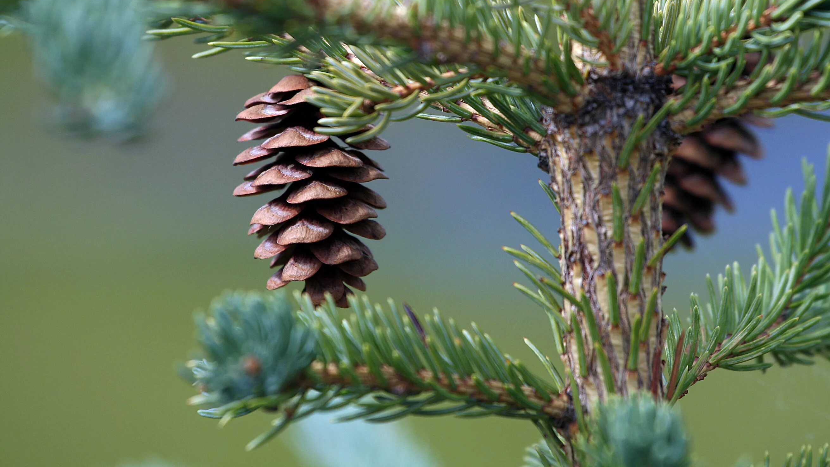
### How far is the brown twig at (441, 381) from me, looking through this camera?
~0.181 metres

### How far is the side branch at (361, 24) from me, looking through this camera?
~0.160 metres

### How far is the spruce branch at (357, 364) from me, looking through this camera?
~0.176 metres

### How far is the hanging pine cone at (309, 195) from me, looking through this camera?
~0.213 metres

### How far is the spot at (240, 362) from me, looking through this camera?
~0.155 metres

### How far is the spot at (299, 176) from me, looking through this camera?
~0.215 metres

